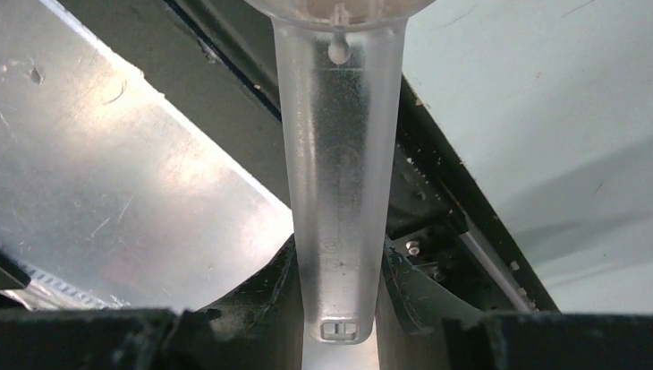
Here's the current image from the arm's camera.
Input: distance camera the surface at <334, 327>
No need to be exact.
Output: around 12 centimetres
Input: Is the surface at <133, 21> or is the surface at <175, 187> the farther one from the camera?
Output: the surface at <175, 187>
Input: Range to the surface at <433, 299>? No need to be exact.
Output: around 8 centimetres
